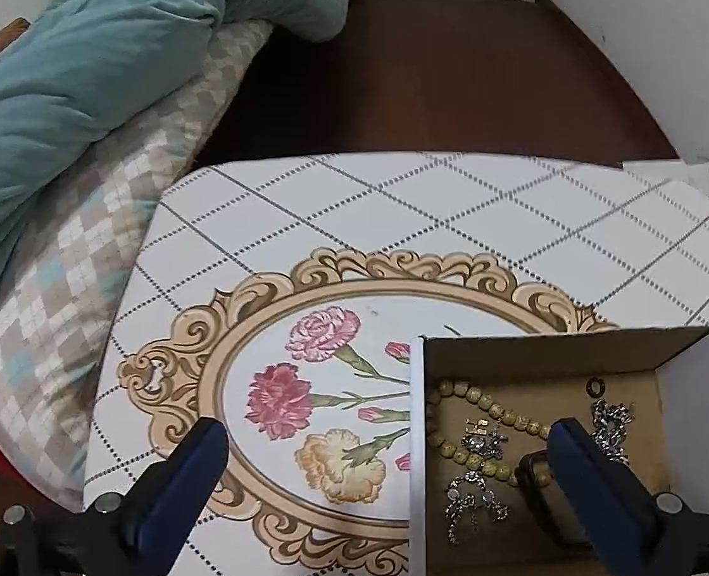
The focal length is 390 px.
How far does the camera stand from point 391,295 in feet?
0.863

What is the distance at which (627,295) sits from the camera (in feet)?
0.789

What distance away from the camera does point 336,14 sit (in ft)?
2.836

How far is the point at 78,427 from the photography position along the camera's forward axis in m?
0.257

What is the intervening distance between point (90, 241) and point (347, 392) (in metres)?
0.282

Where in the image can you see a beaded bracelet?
(497, 413)

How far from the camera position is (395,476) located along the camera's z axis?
20.5cm

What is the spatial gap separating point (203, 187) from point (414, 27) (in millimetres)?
1491

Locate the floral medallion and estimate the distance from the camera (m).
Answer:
(319,383), 0.239 m

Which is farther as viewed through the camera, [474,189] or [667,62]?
[667,62]

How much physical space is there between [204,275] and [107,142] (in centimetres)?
25.3

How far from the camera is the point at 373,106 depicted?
1074 millimetres

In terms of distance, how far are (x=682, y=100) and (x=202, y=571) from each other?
4.442 feet

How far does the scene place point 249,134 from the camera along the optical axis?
107.0 cm

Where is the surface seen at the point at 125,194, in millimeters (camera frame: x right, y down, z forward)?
(-237, -98, 341)

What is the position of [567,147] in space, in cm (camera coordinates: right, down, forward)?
(59.4, -40.9, 93.1)

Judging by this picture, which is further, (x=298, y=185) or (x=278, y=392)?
(x=298, y=185)

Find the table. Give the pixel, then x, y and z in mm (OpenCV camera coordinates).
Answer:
[445, 206], at (71, -65, 296)

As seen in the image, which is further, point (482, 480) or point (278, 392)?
point (278, 392)

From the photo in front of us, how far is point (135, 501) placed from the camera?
0.067m
